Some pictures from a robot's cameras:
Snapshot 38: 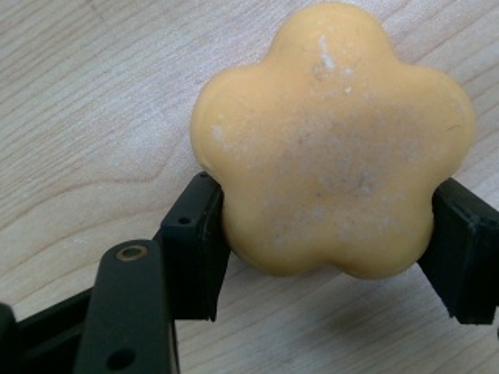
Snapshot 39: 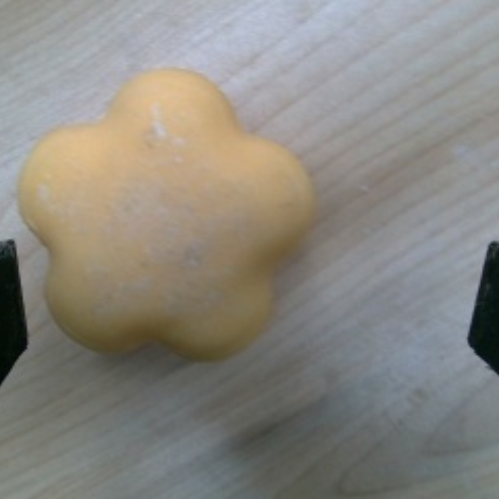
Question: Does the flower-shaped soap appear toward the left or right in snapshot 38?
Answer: right

